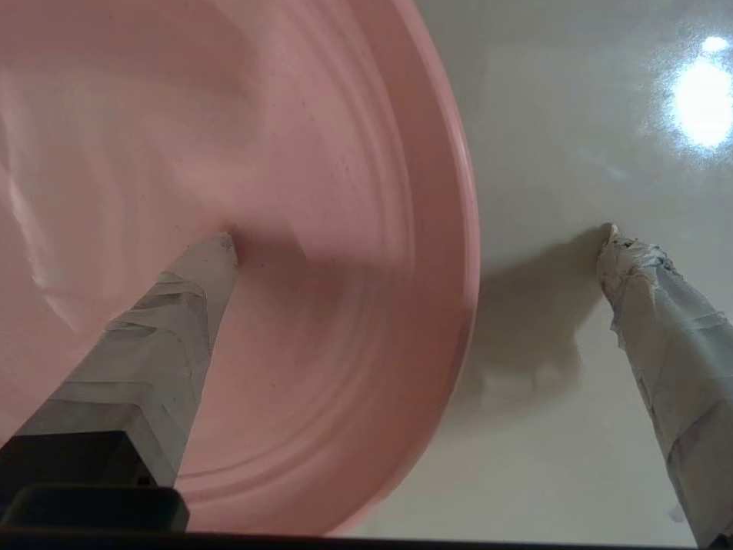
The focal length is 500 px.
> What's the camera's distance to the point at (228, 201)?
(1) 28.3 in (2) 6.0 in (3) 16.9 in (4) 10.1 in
(2) 6.0 in
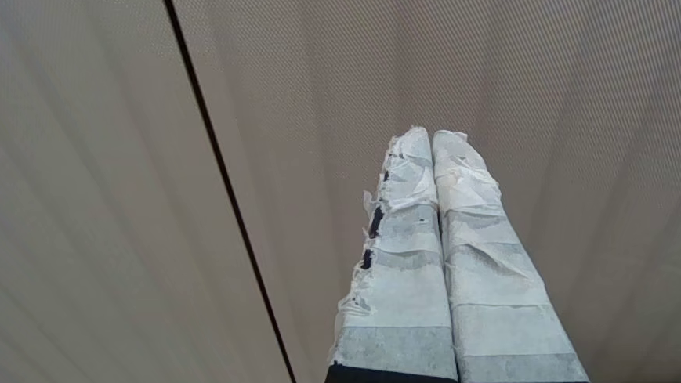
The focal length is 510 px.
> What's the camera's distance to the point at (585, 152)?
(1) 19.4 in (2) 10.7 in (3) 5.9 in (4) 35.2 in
(2) 10.7 in
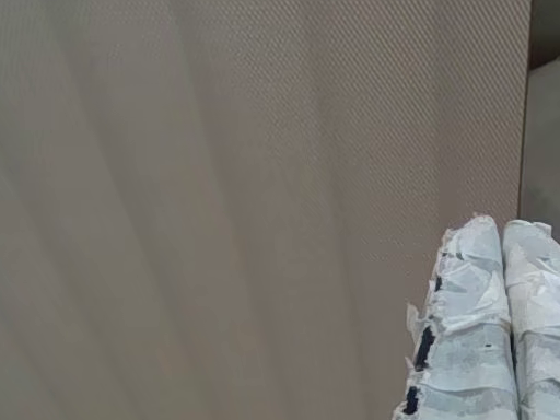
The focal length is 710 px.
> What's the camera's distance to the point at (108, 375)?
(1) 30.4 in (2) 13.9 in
(2) 13.9 in
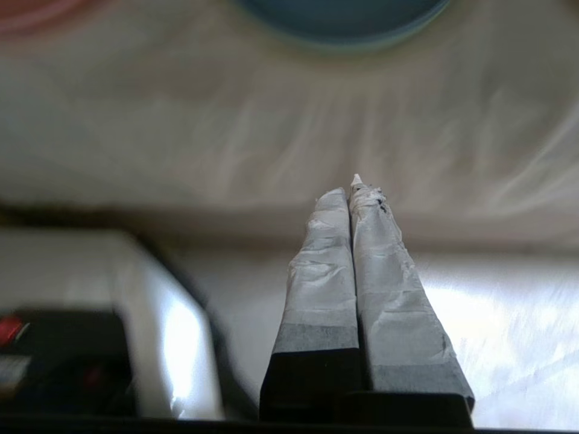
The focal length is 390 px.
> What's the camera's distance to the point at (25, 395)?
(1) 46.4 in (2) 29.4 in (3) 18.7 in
(3) 18.7 in
